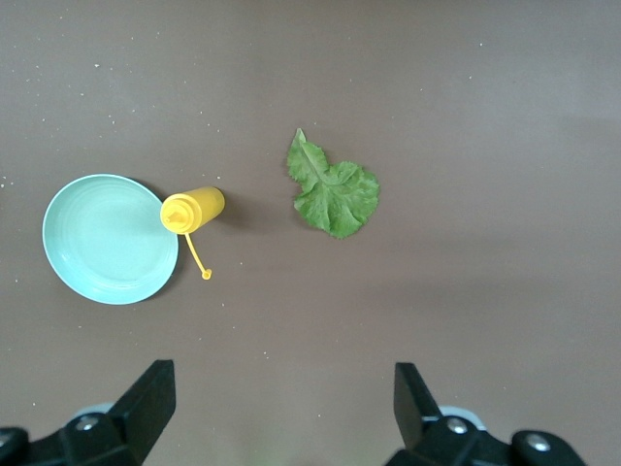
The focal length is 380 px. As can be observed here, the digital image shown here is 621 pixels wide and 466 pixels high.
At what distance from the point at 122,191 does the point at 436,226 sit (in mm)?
477

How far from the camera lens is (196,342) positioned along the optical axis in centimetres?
61.8

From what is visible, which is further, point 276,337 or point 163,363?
point 276,337

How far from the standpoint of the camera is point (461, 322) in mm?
618

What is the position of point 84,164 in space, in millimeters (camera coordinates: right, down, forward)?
(-339, -104, 553)

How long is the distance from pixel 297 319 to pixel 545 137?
47.4cm

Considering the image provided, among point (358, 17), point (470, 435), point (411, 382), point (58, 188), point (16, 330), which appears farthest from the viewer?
point (16, 330)

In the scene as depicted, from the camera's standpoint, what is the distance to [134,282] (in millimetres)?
582

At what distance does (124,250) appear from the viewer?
574 millimetres

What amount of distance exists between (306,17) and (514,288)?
20.62 inches

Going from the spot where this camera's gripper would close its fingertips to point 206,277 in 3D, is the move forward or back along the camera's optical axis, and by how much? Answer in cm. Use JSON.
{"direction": "forward", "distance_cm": 39.0}

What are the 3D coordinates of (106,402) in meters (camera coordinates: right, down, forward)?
(-0.355, 0.287, 0.638)

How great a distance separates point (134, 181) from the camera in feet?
1.750

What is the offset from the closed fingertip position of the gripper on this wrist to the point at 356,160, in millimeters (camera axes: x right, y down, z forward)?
(76, -170, 398)

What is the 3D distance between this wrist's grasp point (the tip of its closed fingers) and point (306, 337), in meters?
0.468

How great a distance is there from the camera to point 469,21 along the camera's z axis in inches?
20.64

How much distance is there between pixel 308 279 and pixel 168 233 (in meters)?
0.224

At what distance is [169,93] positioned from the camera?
535mm

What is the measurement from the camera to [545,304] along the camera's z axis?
0.615m

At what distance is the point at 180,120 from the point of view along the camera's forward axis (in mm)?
543

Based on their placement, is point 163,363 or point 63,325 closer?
point 163,363

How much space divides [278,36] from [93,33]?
0.843 ft

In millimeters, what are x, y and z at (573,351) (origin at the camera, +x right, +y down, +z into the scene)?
(444, 200, 633)

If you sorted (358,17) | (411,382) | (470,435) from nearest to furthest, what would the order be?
(470,435)
(411,382)
(358,17)

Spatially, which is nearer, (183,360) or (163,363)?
(163,363)

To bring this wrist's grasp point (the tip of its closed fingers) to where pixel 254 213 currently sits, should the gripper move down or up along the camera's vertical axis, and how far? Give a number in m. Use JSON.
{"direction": "up", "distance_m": 0.093}

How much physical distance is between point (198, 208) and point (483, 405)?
0.584 metres
